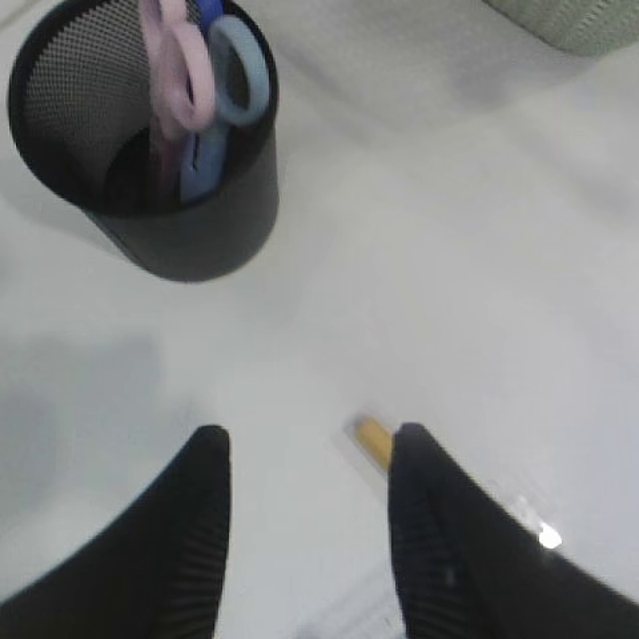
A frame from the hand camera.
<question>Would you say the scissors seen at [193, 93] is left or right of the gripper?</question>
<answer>left</answer>
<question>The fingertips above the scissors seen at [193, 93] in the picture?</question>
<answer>no</answer>
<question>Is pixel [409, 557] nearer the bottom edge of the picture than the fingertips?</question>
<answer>yes</answer>
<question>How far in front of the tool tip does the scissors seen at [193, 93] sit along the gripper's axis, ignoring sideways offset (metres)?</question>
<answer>about 0.111 m</answer>
